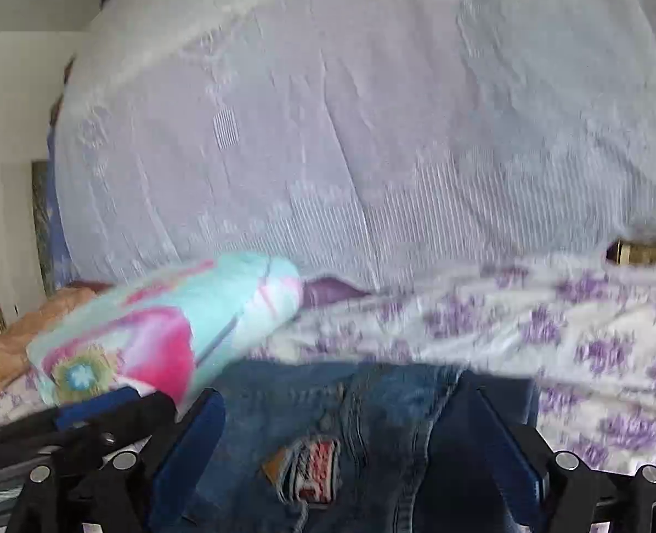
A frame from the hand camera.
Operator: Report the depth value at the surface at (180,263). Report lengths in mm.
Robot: 690 mm
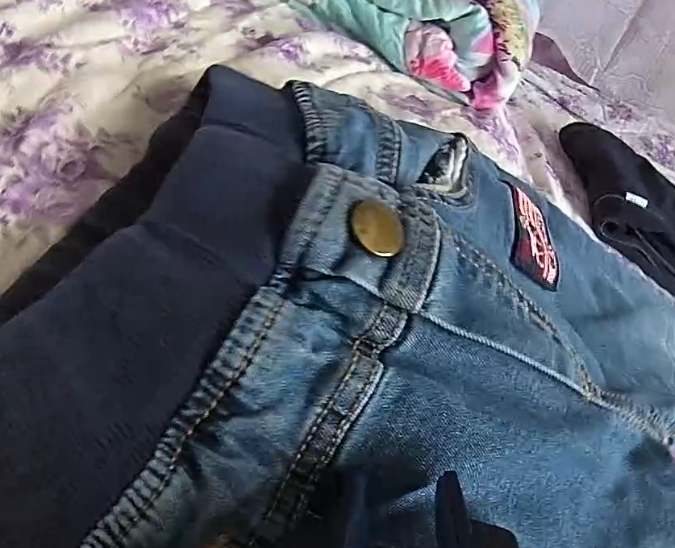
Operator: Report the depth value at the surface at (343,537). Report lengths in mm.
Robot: 80 mm
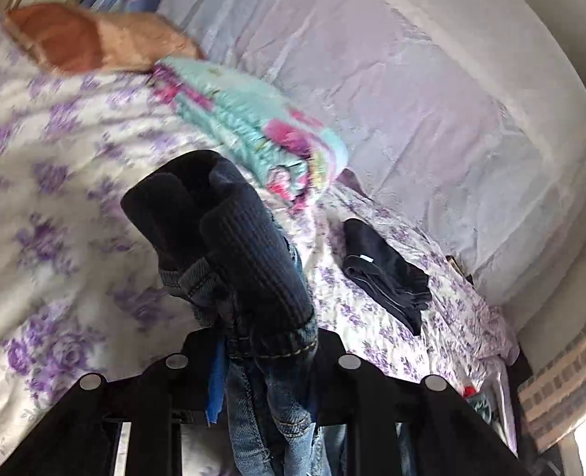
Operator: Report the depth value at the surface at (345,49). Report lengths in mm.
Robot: 725 mm
